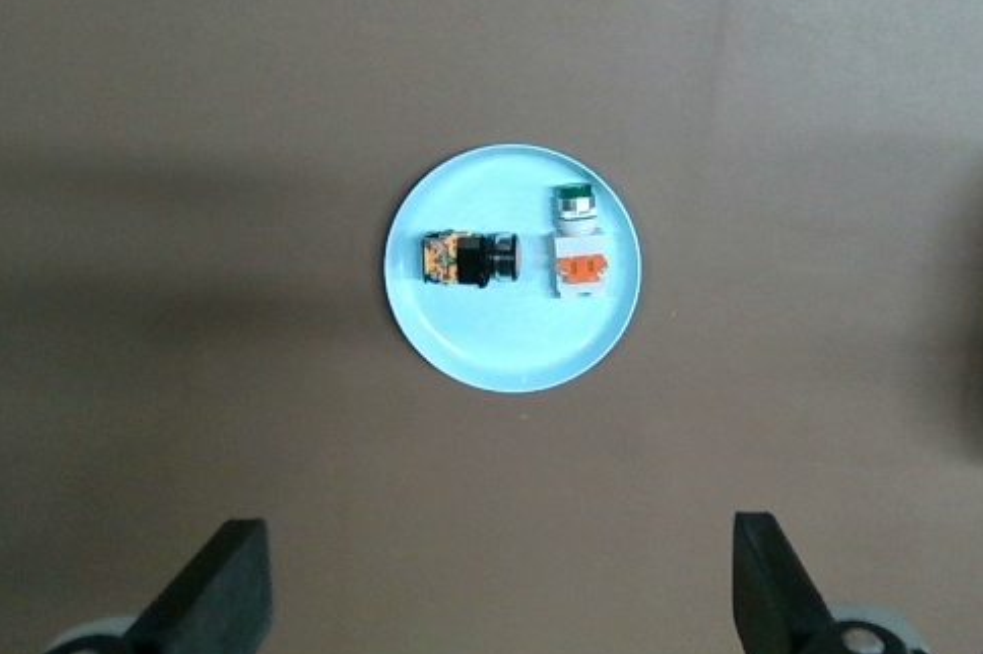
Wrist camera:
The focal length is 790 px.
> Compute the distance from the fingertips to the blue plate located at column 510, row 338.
42.7 centimetres
